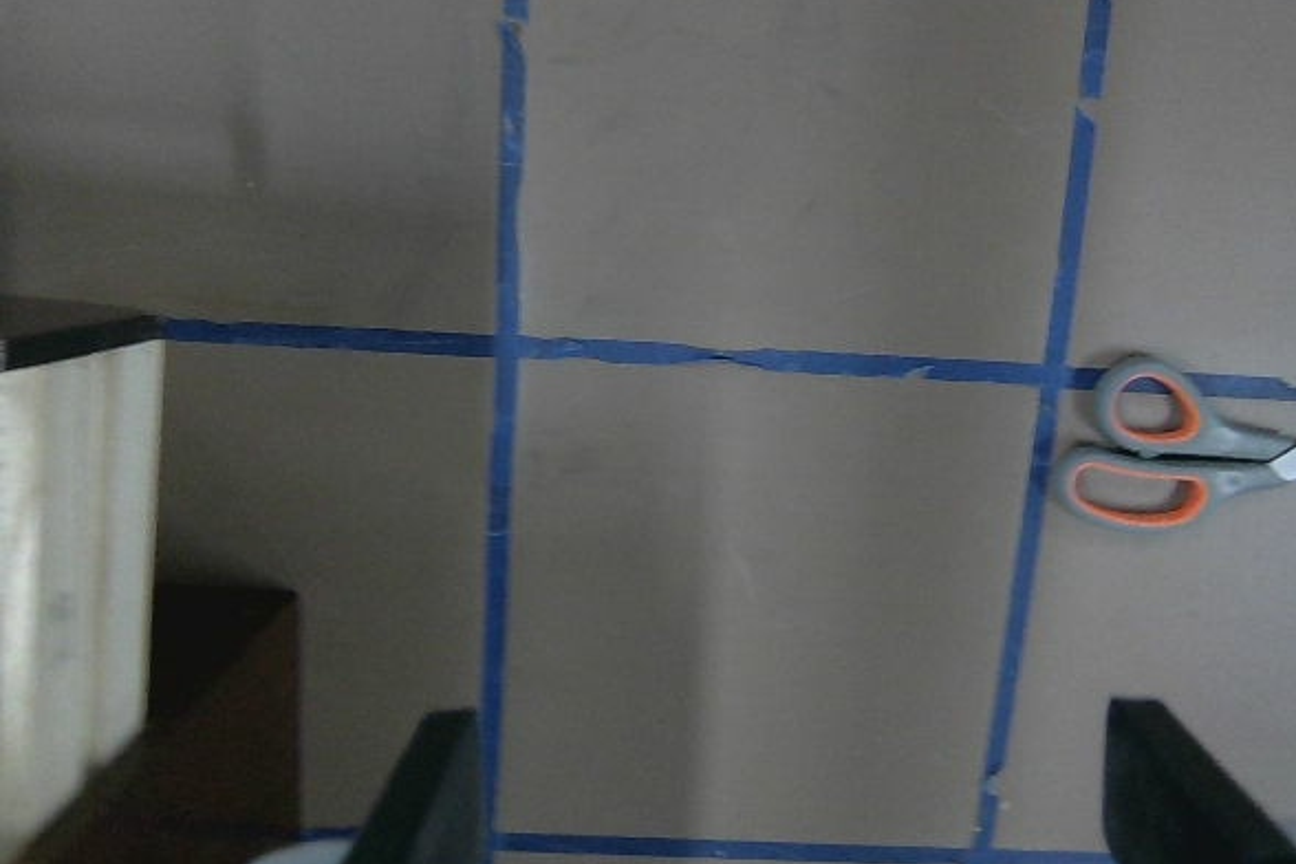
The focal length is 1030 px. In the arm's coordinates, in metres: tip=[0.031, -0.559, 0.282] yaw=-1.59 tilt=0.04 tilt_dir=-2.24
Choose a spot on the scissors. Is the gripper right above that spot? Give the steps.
Scissors: pixel (1226, 457)
Going straight down, the gripper lands at: (717, 399)
Offset right in the image ≈ 0.226 m
Offset up in the image ≈ -0.032 m
Image right, in the arm's axes = (cos(yaw), sin(yaw)) = (cos(-1.59), sin(-1.59)) = (-0.019, -1.000)
Image up, in the arm's axes = (-sin(yaw), cos(yaw)) = (1.000, -0.019)
Move = offset right × image right + offset up × image up = 0.226 × (-0.019, -1.000) + (-0.032) × (1.000, -0.019) = (-0.036, -0.225) m
New position = tip + move = (0.031, -0.559) + (-0.036, -0.225) = (-0.005, -0.784) m
Distance to move = √((-0.036)² + (-0.225)²) = 0.228 m
Lined up (within 0.02 m)? 0.228 ≥ 0.02, so no
